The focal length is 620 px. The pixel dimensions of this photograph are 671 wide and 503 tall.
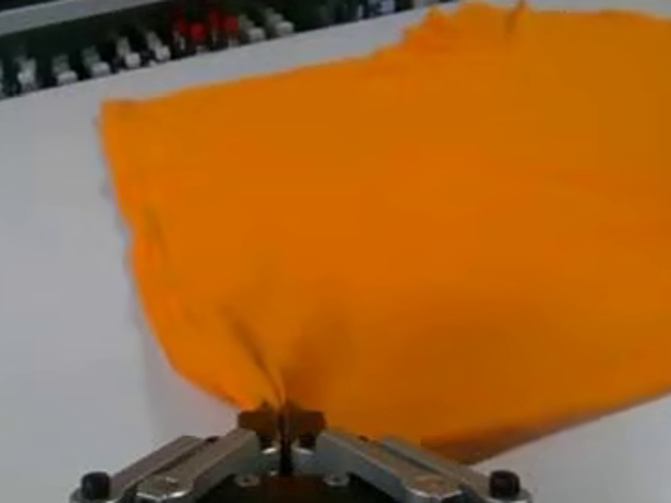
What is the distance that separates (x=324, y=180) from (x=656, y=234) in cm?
20.1

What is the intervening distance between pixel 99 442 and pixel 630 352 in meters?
0.246

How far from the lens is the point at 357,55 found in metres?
0.625

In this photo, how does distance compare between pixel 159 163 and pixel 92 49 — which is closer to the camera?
pixel 159 163

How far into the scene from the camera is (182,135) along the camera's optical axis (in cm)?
49.5

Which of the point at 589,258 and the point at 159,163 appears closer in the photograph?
the point at 589,258

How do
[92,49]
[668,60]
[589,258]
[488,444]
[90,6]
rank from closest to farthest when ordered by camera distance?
1. [488,444]
2. [589,258]
3. [668,60]
4. [90,6]
5. [92,49]

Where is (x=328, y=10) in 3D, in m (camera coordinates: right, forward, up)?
(-0.021, 1.339, 0.517)

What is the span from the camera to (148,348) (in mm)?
306

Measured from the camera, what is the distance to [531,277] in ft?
1.126

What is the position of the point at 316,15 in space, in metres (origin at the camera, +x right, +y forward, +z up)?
(-0.046, 1.375, 0.520)

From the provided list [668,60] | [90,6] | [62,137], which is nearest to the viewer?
[62,137]

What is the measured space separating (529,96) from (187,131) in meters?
0.280

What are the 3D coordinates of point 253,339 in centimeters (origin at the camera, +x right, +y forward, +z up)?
(-4.0, 28.8, -4.2)

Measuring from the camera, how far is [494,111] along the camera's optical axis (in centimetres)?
50.8

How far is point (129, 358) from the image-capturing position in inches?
11.82

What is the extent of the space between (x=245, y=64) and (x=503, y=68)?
245 millimetres

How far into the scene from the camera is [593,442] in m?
0.266

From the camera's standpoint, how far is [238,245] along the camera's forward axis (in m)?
0.370

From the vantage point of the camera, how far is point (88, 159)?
1.550 feet

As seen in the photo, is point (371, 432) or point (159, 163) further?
point (159, 163)

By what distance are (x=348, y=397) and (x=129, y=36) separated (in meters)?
1.358

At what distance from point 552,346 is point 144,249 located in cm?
23.0
